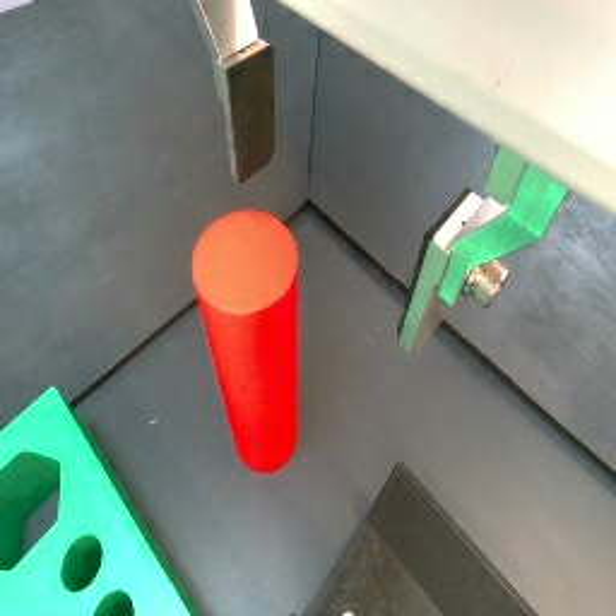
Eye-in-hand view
> Given the spot at pixel (97, 595) and the spot at pixel (56, 215), return the one closer to the camera.
the spot at pixel (97, 595)
> Give me the depth of the spot at pixel (323, 415). A rough figure will do.
30 centimeters
> Looking at this photo, what's the depth of the spot at pixel (249, 292)? A rough figure will do.
17 centimeters
> Along the viewing direction, how far away is the spot at pixel (75, 157)? A rough figure will do.
29 centimeters
> Distance from the spot at pixel (391, 391) to the spot at pixel (249, 292)? A rough figure will do.
18 centimeters
> please estimate depth for the spot at pixel (583, 224)
A rough figure will do.
28 centimeters
> Please tell me the depth of the spot at pixel (391, 391) as seen from the camera. A rough figure will do.
31 centimeters
